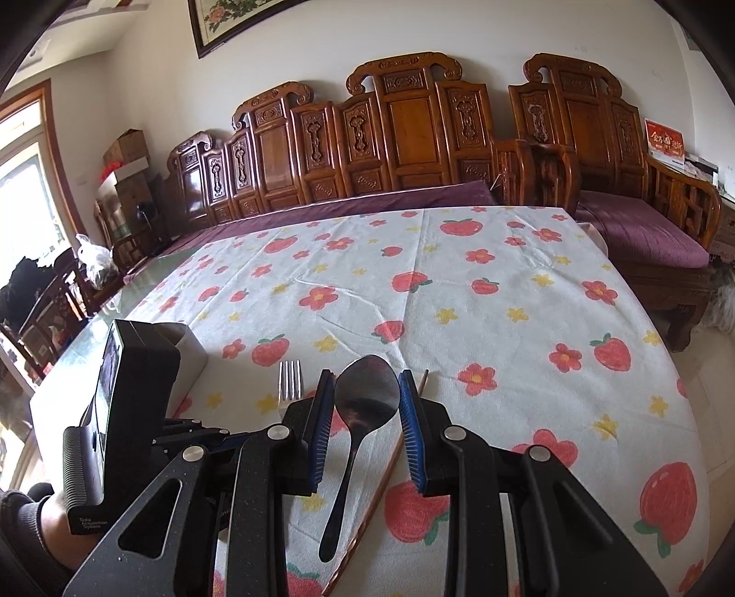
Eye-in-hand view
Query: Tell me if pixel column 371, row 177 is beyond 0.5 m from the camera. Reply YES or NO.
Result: YES
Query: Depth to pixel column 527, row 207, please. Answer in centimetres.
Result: 50.9 cm
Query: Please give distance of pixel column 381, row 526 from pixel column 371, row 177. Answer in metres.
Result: 1.261 m
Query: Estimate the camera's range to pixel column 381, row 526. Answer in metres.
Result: 0.151 m
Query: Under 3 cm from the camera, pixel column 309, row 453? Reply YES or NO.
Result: NO
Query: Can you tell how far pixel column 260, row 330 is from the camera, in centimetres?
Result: 35.9 cm
